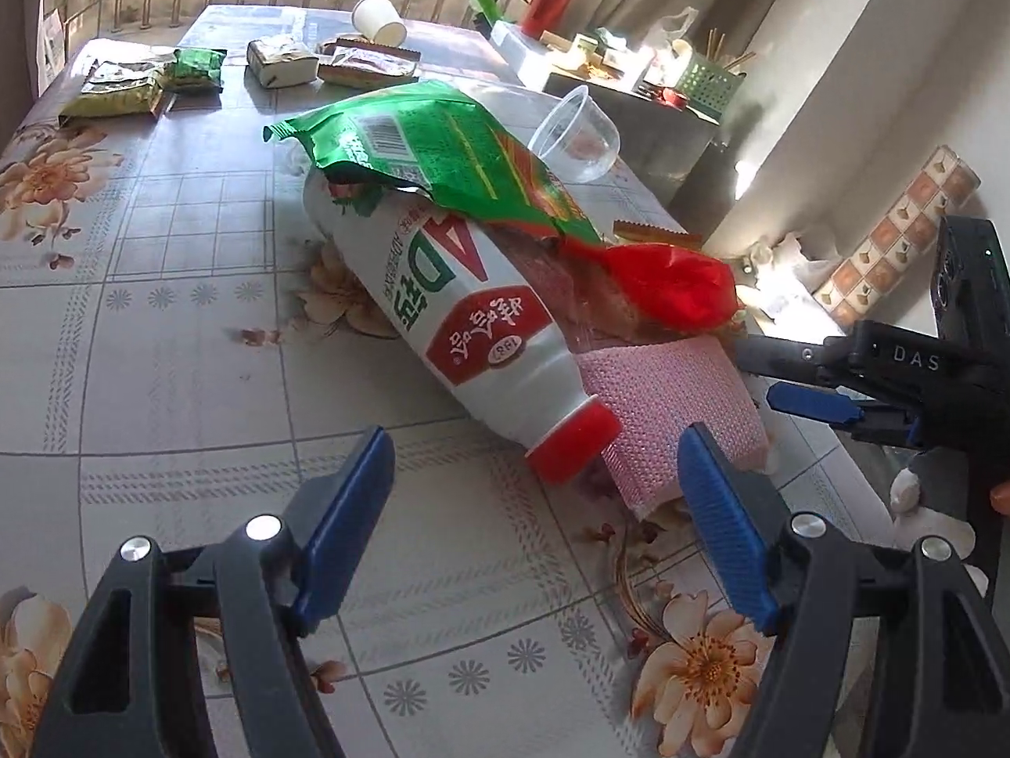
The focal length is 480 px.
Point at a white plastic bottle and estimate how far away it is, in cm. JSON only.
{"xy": [457, 315], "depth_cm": 18.5}
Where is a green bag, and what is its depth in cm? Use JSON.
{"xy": [440, 149], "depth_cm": 22.3}
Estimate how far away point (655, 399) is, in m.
0.228
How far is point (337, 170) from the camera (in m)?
0.180
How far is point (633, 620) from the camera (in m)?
0.173
